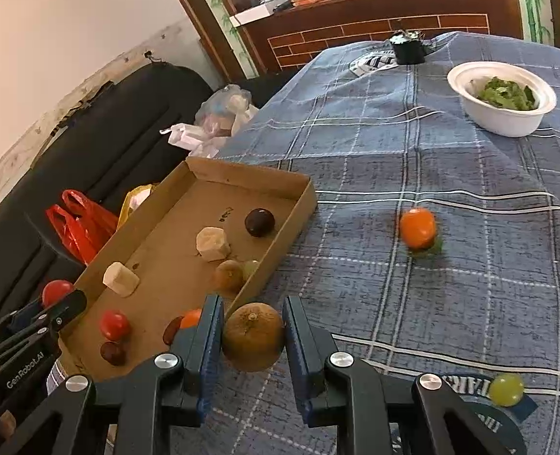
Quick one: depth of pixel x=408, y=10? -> 822 mm
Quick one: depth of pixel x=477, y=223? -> 228 mm
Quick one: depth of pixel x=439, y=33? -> 831 mm
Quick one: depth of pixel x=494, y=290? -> 185 mm
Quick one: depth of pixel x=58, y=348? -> 132 mm
